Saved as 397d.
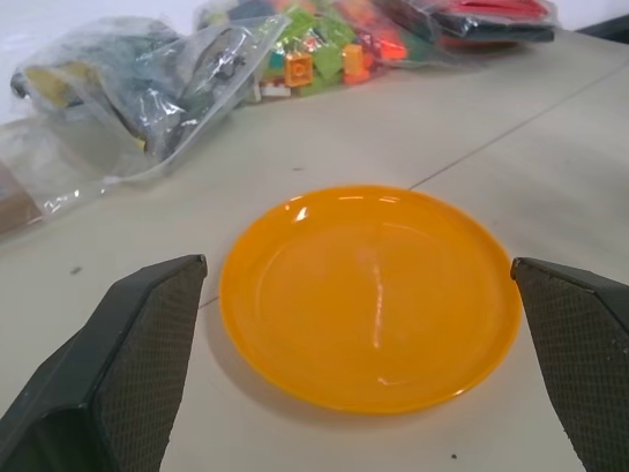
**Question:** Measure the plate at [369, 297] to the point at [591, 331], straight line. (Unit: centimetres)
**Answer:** 24.1

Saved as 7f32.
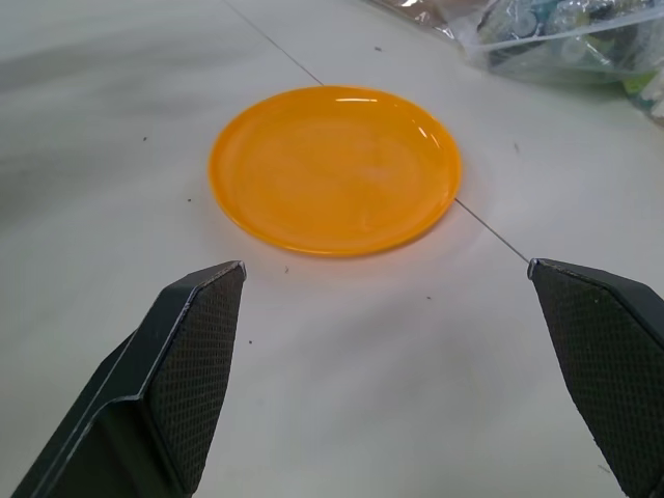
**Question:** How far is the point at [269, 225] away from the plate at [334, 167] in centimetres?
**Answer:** 8.6

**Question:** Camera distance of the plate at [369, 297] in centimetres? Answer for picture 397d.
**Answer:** 31.4

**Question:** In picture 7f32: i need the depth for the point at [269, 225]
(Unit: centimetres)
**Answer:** 30.2

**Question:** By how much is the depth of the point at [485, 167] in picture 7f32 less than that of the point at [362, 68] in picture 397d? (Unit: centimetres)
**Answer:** 20.5

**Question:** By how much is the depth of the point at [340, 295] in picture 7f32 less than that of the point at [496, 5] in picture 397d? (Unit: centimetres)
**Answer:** 31.2

